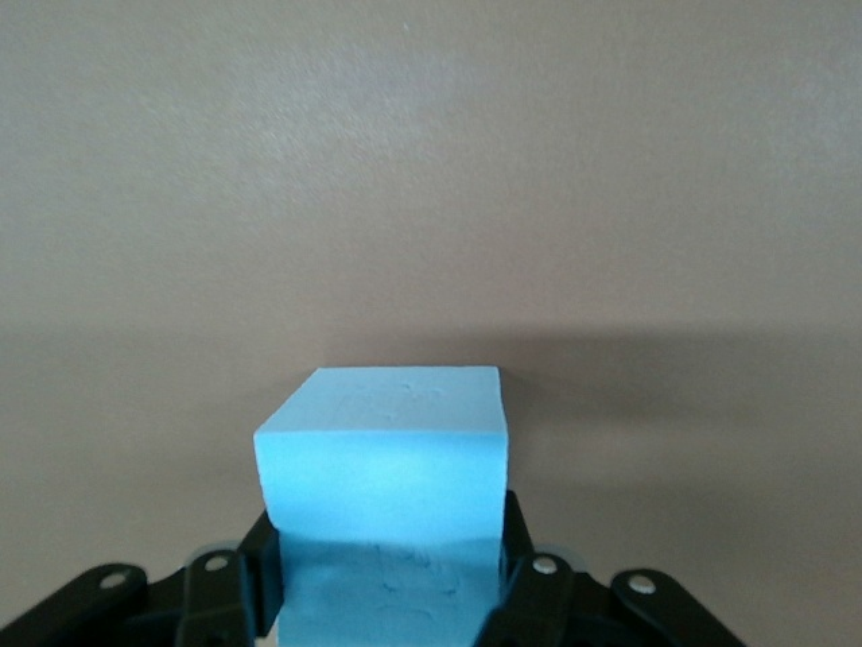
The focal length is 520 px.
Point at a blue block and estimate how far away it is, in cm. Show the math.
Location: (381, 461)
Edges: (267, 506), (503, 506)
Apparent span = 503 - 267 = 236 px
Real span ≈ 5.8 cm
Distance = focal length × real span / apparent span = 520 × 5.8 / 236 = 12.8 cm
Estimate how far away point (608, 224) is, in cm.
16.9
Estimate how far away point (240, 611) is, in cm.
9.4
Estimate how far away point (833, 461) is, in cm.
17.5
